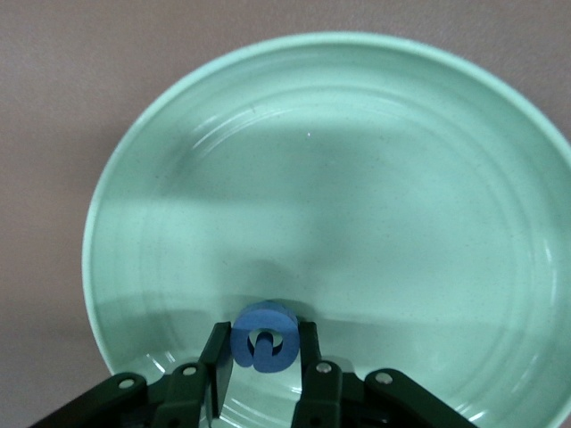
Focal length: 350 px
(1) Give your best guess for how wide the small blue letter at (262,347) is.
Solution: around 2.9 cm
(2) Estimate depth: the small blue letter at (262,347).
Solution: around 14.8 cm
